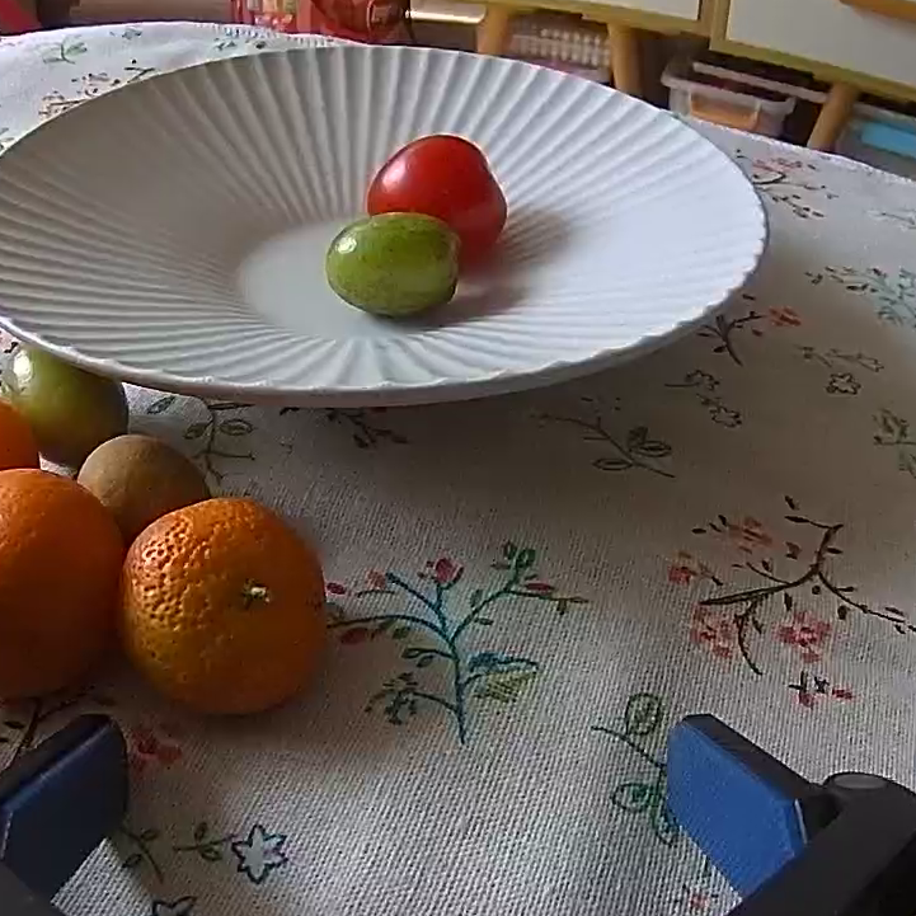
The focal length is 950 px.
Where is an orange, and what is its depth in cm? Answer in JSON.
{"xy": [222, 593], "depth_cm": 14.2}
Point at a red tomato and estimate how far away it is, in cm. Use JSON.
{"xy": [441, 175], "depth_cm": 24.0}
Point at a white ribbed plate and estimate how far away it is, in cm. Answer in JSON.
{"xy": [151, 238], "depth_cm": 25.0}
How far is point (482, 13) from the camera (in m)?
1.182
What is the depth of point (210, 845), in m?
0.139
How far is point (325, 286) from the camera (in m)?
0.249
